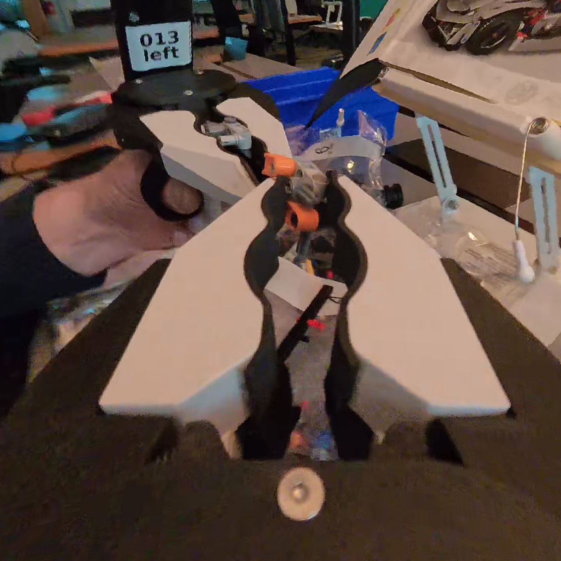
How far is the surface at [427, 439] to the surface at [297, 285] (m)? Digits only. 0.290
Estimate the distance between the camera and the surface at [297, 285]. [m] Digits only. 0.354
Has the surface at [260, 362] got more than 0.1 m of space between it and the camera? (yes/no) no
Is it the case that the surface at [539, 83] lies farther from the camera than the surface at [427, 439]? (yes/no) yes
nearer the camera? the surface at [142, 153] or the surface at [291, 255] surface at [142, 153]
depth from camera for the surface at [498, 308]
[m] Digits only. 0.080
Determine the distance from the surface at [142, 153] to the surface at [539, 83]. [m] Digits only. 0.258
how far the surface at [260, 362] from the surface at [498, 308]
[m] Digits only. 0.049
